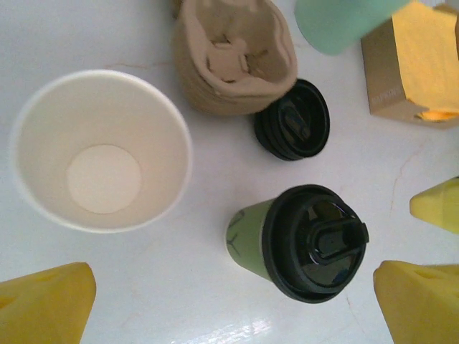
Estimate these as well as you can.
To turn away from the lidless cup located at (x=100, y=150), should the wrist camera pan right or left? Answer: Right.
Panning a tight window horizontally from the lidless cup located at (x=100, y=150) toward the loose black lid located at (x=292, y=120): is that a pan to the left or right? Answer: Right.
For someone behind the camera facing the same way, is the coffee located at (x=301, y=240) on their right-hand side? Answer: Yes.
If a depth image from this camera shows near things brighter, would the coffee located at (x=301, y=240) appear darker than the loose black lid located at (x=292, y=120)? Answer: No.
